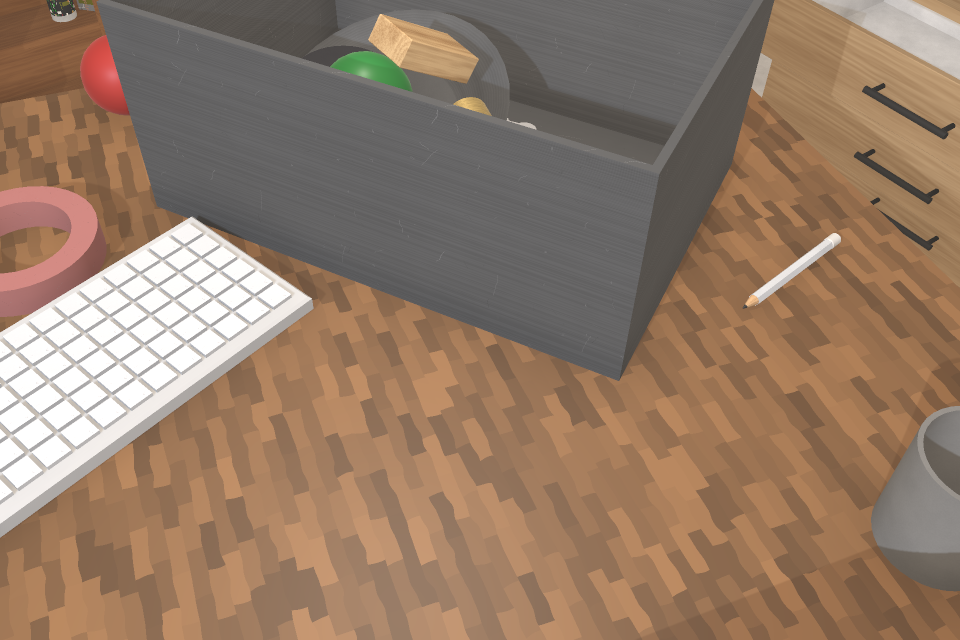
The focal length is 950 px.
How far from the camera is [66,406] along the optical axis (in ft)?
1.900

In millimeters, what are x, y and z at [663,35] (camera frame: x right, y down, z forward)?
(140, -218, 729)

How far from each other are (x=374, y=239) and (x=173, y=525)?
22.3cm

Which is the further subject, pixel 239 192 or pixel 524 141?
pixel 239 192

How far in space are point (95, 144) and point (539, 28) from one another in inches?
14.87

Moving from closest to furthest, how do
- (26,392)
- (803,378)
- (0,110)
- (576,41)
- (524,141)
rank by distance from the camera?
(524,141) < (26,392) < (803,378) < (576,41) < (0,110)

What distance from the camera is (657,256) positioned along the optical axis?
0.590 metres

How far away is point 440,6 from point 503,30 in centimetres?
6.0

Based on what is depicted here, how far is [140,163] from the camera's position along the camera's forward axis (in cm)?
77.1

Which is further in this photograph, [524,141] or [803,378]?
[803,378]

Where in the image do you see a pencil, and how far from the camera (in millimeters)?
(793,270), 685 millimeters

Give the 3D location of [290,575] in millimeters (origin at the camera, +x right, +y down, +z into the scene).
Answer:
(-104, 140, 523)

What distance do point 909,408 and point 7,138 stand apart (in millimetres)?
722

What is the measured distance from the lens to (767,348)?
0.645m

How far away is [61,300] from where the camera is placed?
0.644 metres

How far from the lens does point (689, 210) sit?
0.650 m

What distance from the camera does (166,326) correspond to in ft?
2.063

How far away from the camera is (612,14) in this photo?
73.7cm
